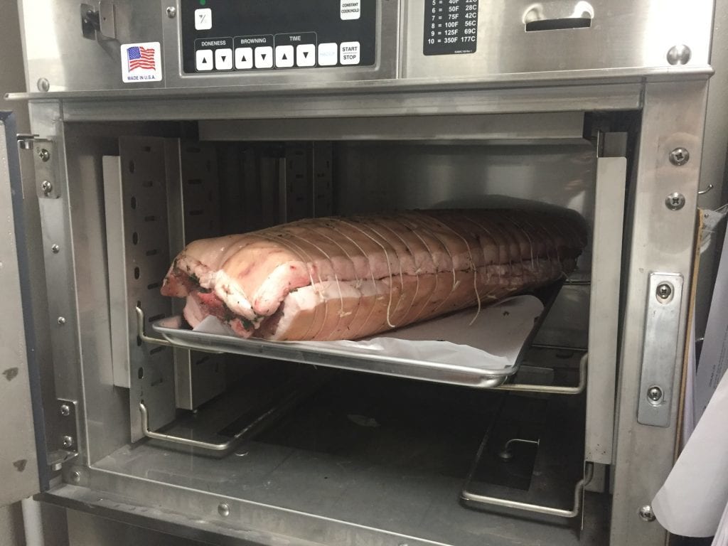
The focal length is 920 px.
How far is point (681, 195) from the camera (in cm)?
91.2
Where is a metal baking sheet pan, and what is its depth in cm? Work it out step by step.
Location: (405, 345)
Edge pixels: (155, 330), (531, 339)
Apparent span = √((531 − 155)² + (339 − 330)²) = 376 px
True span ≈ 44.6 cm
Distance = focal length × true span / apparent span = 920 × 44.6 / 376 = 109.1 cm
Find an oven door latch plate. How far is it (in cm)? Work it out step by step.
Location: (660, 349)
Edge pixels: (653, 426), (667, 273)
Apparent span = √((667 − 653)² + (426 − 273)²) = 154 px
True span ≈ 15.5 cm
Distance = focal length × true span / apparent span = 920 × 15.5 / 154 = 92.6 cm
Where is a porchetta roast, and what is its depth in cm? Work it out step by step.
Location: (371, 271)
Edge pixels: (164, 294), (584, 244)
Apparent span = √((584 − 164)² + (294 − 244)²) = 423 px
True span ≈ 53.4 cm
Distance = focal length × true span / apparent span = 920 × 53.4 / 423 = 116.1 cm
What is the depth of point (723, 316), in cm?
104.6
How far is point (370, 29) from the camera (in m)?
0.974
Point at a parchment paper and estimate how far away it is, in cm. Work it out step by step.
Location: (445, 336)
Edge pixels: (197, 330), (532, 328)
Apparent span = √((532 − 197)² + (330 − 328)²) = 335 px
True span ≈ 44.2 cm
Distance = focal length × true span / apparent span = 920 × 44.2 / 335 = 121.4 cm
